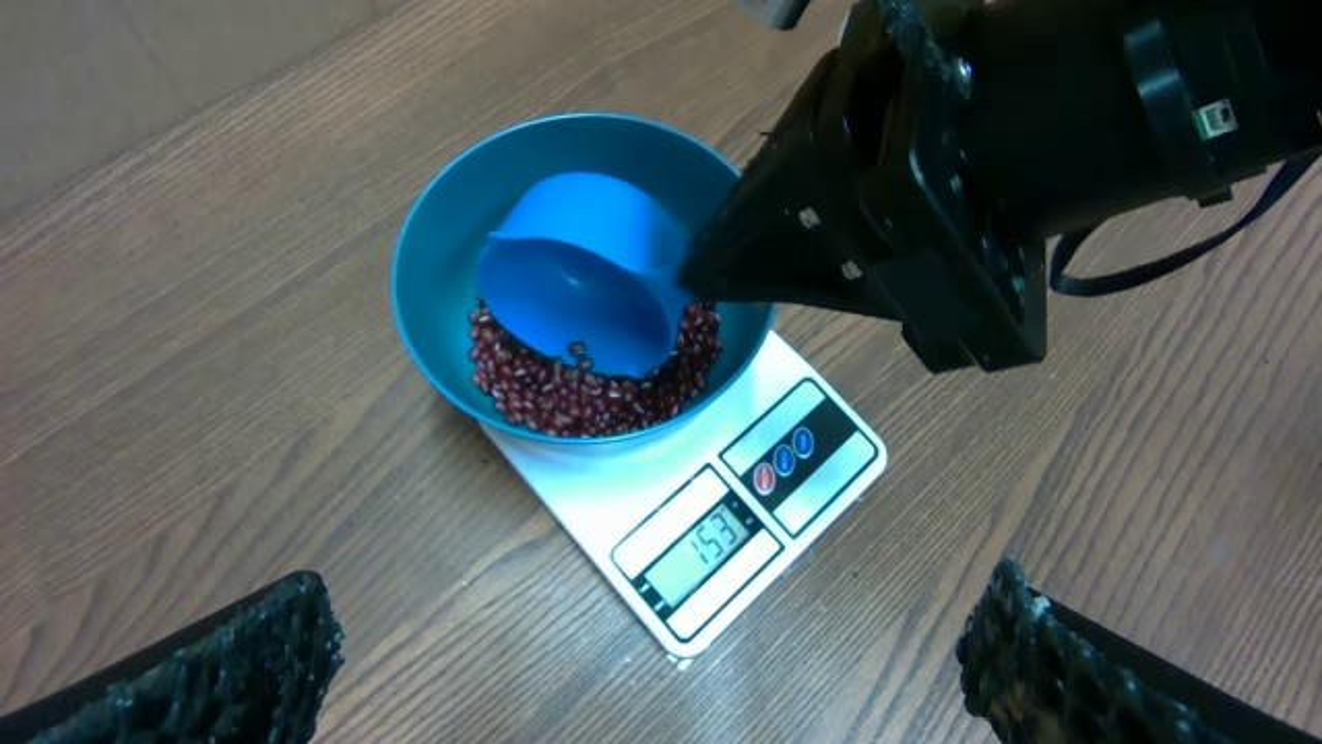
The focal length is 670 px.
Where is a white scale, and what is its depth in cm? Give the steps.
Position in the image: (690, 507)
Endpoints: (583, 550), (804, 360)
Span in the image = √((804 − 583)² + (550 − 360)²) = 291 px
Actual span ≈ 15.2 cm
Depth = focal length × actual span ÷ span in the image = 670 × 15.2 ÷ 291 = 35.0 cm
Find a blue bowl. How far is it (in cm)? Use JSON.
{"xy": [631, 147], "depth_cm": 33.5}
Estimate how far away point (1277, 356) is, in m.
0.399
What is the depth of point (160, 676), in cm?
6.5
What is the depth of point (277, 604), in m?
0.083
